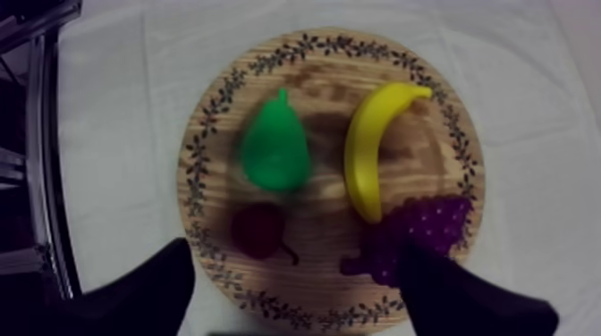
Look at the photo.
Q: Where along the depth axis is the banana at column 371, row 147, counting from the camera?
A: Its depth is about 11.8 inches.
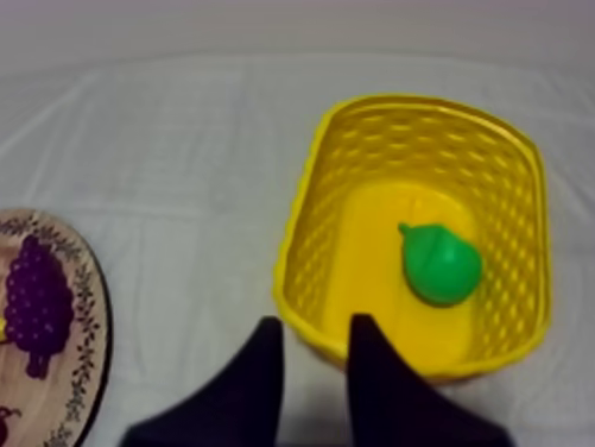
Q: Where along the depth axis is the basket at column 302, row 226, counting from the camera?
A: Its depth is about 12.5 inches.
